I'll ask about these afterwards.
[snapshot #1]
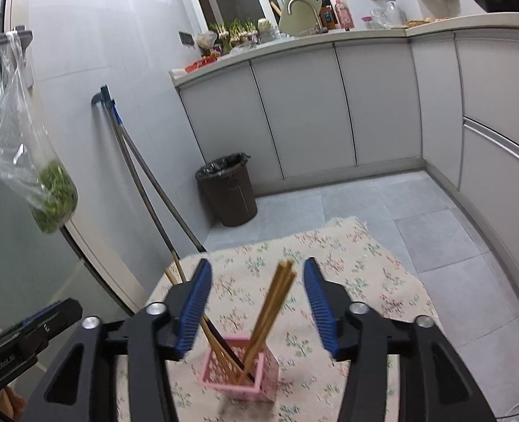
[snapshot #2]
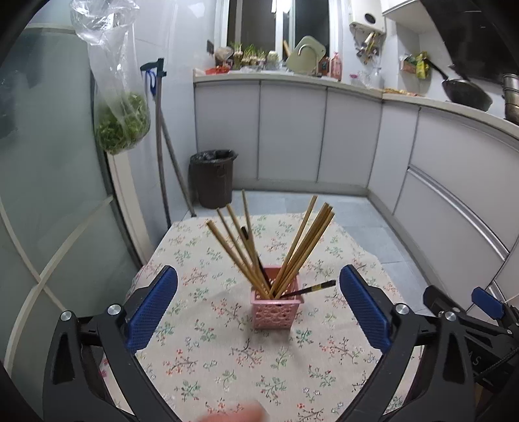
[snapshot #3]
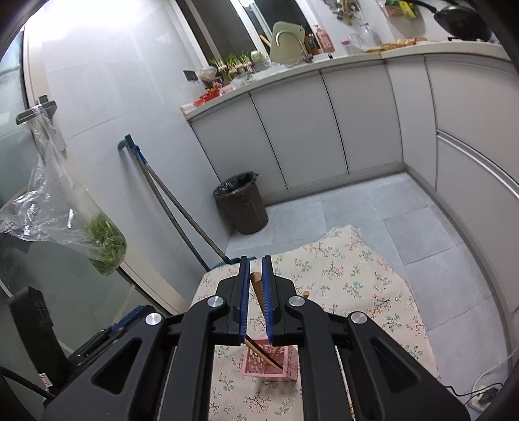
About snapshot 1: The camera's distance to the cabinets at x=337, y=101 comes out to 97.1 centimetres.
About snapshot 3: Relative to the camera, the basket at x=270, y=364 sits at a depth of 28.9 centimetres.
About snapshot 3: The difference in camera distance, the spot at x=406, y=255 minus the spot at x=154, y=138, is -13.3 centimetres.
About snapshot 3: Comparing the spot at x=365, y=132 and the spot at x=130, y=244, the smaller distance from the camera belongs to the spot at x=130, y=244.
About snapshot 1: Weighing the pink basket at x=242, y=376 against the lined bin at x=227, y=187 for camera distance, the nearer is the pink basket.
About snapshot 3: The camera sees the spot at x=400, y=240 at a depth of 71.3 centimetres.
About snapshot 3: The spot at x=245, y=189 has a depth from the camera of 103.1 centimetres.
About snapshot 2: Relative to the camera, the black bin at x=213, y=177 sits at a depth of 106.2 centimetres.
